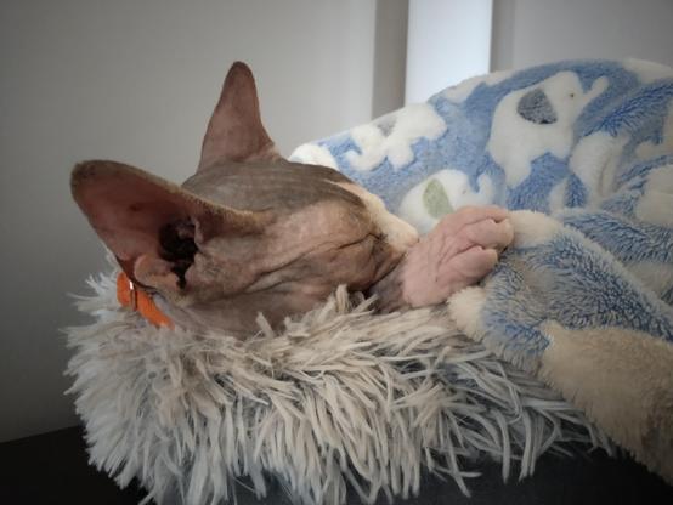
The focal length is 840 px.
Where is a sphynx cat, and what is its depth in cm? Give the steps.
Pixel: (272, 230)
Edge pixels: (75, 200), (495, 262)
Apparent size = √((495 - 75)² + (262 - 200)²) = 425 px
Physical size ≈ 17.5 cm
Distance from the camera = focal length · physical size / apparent size = 840 · 17.5 / 425 = 34.6 cm
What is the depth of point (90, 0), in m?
0.490
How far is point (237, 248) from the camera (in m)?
0.335
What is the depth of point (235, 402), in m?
0.298
